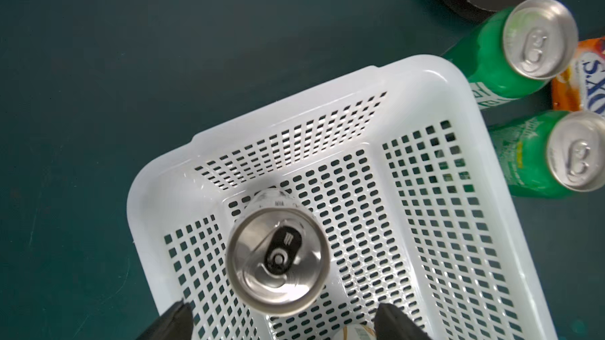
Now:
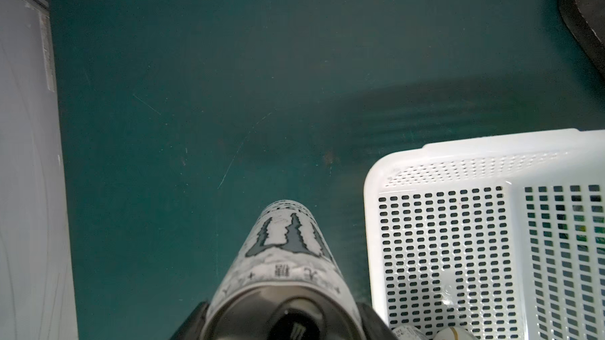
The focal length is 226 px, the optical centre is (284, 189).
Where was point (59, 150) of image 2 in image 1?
out of view
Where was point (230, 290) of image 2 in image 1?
moved
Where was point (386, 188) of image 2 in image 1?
[227, 191]
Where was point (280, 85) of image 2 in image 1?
[71, 98]
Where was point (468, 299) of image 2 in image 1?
[358, 287]
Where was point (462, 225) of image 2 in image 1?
[330, 207]
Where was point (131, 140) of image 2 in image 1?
out of view
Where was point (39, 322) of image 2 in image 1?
out of view
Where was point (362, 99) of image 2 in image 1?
[179, 89]
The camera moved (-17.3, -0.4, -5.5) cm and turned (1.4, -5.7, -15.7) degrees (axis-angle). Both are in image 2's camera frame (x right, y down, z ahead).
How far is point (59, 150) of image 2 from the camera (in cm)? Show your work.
Match in image 1: out of view, so can't triangulate
Depth by eye ≈ 36.1 cm
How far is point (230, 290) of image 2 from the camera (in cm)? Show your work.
Match in image 1: it moved, so can't triangulate
Depth by eye ≈ 7.5 cm
